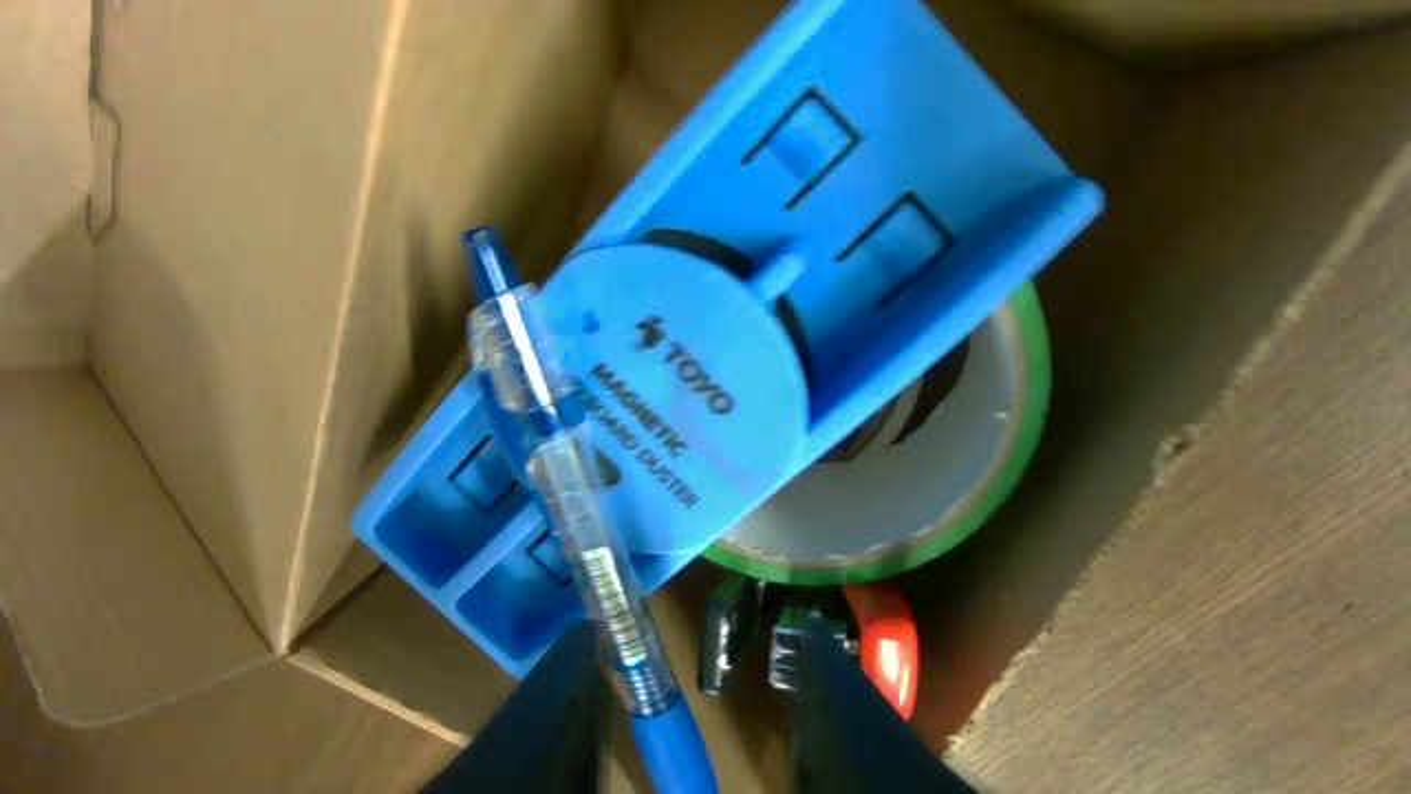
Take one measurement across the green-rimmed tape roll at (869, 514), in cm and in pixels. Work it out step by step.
Actual size: about 6.8 cm
Opposite edges: (789, 583), (1048, 368)
Size in pixels = sqrt((1048 - 789)^2 + (583 - 368)^2) = 337 px
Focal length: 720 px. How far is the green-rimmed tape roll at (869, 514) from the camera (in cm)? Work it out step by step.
Distance = focal length * actual size / size in pixels = 720 * 6.8 / 337 = 14.5 cm
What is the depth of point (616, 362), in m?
0.12
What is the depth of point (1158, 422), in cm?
11.2
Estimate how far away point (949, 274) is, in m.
0.12
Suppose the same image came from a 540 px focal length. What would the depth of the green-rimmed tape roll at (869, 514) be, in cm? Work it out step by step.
Distance = focal length * actual size / size in pixels = 540 * 6.8 / 337 = 10.9 cm
